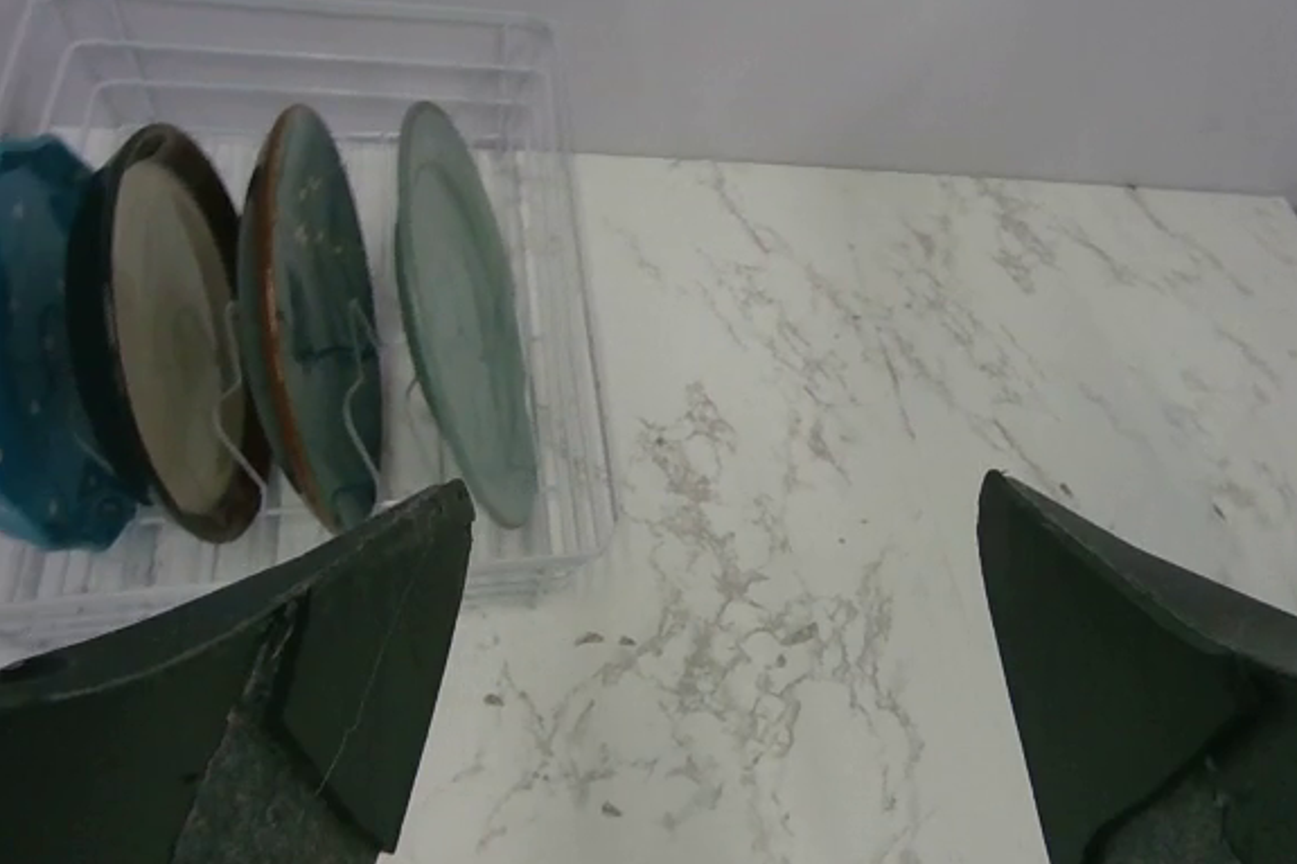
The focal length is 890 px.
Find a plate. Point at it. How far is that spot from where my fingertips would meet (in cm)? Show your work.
Where the fingertips would meet: pixel (720, 499), depth ≈ 14.9 cm
Plate: pixel (307, 278), depth ≈ 46.2 cm
Ahead = object depth − fingertip depth = 46.2 − 14.9 = 31.3 cm
Right of the fingertips ≈ -22.0 cm
Down from the fingertips ≈ -7.7 cm
Total distance = √(ahead² + right² + down²) = √(31.3² + (-22.0)² + (-7.7)²) = 39.0 cm
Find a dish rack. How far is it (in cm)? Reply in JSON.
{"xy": [113, 57], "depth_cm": 57.1}
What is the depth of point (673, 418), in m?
0.597
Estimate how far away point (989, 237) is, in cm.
77.0
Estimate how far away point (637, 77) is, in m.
0.660
